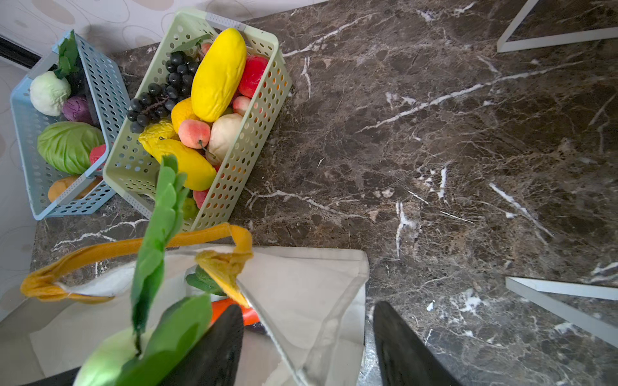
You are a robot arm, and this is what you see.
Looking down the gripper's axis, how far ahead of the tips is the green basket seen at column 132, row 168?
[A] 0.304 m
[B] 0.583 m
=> A
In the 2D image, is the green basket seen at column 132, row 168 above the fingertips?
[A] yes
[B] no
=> A
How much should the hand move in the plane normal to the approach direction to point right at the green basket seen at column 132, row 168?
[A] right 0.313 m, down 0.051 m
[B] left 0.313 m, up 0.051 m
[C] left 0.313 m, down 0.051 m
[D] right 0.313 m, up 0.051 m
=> C
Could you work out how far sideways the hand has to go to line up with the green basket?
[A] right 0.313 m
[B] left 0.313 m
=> B
